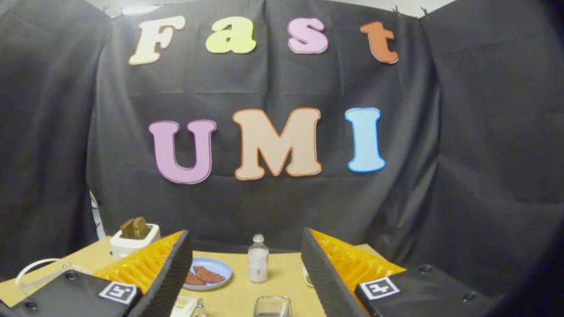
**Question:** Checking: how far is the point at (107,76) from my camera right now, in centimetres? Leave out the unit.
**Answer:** 81.9

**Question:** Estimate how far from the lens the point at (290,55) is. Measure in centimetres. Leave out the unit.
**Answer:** 91.5

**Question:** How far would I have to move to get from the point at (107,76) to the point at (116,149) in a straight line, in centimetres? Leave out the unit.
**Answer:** 43.2

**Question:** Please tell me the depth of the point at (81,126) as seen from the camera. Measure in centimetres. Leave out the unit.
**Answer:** 77.8

